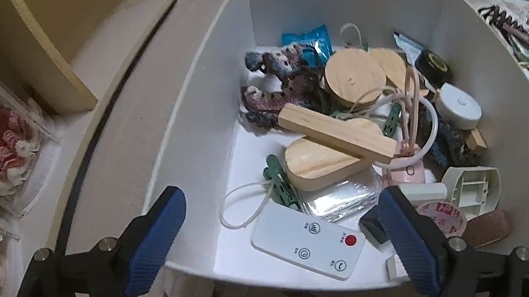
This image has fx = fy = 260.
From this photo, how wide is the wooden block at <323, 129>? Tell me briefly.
0.9 inches wide.
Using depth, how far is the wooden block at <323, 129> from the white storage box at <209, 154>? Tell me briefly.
3.5 inches
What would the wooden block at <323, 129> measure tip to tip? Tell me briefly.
around 3.8 inches
